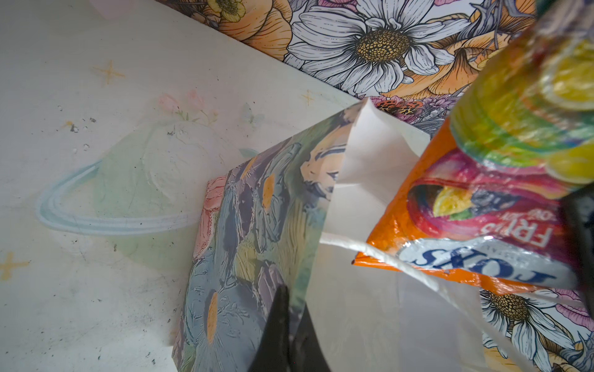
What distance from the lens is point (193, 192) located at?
11.76 inches

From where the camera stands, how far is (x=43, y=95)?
0.228 metres

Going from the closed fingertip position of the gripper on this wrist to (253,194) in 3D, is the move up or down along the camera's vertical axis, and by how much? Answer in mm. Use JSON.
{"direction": "up", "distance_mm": 41}

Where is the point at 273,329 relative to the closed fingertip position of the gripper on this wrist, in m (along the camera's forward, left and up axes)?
(-0.023, 0.005, 0.003)

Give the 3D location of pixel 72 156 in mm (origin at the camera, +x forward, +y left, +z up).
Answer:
(234, 244, 23)

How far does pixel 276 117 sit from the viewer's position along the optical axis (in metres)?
0.396

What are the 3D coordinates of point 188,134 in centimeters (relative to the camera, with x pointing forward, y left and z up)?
(30.5, 14.8, 6.1)

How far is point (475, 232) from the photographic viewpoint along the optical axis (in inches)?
4.11

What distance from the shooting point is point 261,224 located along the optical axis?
122mm

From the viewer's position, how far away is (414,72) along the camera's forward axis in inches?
18.67

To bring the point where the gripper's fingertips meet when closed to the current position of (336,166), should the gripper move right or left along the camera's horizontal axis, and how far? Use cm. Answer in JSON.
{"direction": "right", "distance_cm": 2.0}

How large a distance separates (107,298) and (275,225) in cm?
25.7

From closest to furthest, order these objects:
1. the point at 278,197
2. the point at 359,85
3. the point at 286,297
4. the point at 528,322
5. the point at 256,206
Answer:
the point at 286,297 → the point at 278,197 → the point at 256,206 → the point at 359,85 → the point at 528,322

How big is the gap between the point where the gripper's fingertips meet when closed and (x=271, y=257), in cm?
1.9

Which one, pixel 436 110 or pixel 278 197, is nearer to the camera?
pixel 278 197

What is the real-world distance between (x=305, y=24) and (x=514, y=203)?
14.83 inches

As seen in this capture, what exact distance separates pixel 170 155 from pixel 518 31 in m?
0.619

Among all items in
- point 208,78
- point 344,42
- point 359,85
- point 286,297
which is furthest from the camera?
point 359,85

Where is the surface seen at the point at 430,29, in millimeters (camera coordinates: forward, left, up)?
(366, -248, 246)

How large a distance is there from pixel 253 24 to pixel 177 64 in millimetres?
146

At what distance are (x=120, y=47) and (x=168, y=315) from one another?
329 millimetres

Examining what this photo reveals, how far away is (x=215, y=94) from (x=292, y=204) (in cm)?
30.1

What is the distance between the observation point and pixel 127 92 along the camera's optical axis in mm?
271

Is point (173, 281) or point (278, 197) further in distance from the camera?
point (173, 281)

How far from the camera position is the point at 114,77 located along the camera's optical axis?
0.868ft

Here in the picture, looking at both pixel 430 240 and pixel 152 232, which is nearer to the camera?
pixel 430 240

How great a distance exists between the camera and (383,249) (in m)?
0.126
